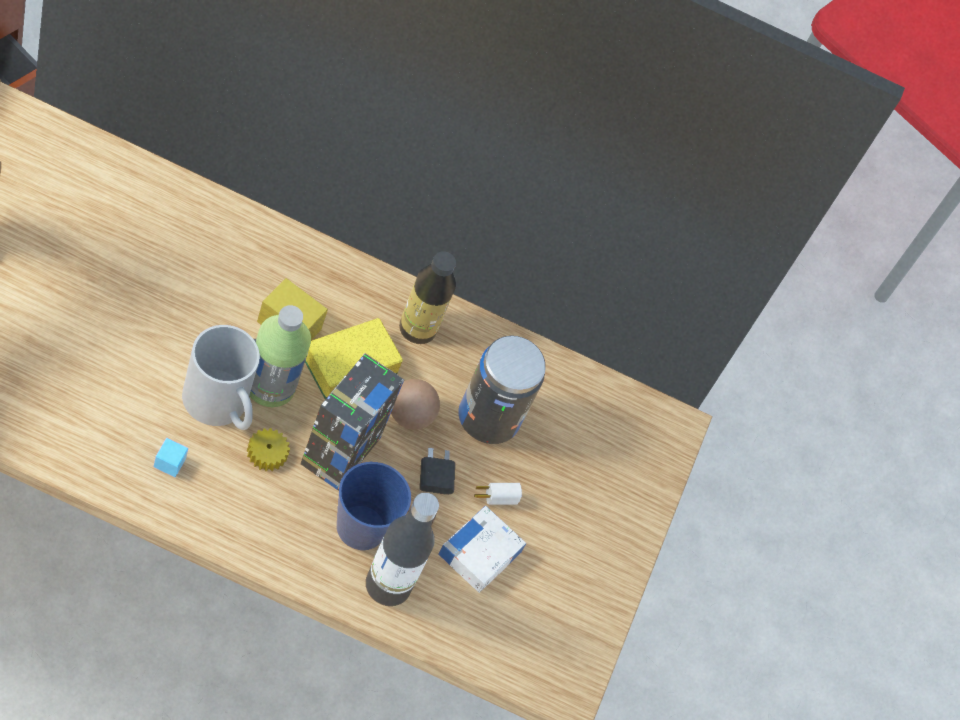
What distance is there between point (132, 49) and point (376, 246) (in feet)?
1.547

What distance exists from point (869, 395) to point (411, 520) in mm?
1784

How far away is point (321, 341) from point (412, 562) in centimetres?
37.9

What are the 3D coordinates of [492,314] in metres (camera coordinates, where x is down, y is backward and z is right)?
(-0.063, -2.995, 0.017)

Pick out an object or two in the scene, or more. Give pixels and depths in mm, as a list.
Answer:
- bottle (280, 357): 2737 mm
- cube (170, 457): 2738 mm

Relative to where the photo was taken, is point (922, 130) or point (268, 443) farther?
point (922, 130)

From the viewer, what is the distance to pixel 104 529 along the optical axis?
365.5 cm

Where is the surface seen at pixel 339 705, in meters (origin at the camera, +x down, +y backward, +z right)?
(0.570, -3.594, -0.232)

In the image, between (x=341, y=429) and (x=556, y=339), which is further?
(x=556, y=339)

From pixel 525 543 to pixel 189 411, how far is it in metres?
0.465

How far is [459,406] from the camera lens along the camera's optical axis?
2897 mm

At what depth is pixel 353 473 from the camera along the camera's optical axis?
8.940 feet

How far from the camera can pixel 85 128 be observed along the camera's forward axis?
9.823 ft

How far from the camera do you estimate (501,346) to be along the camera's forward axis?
2.790 meters

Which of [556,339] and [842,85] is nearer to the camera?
[842,85]

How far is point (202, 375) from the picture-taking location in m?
2.717

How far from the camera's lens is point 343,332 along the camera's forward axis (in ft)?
9.447

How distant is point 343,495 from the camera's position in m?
2.741
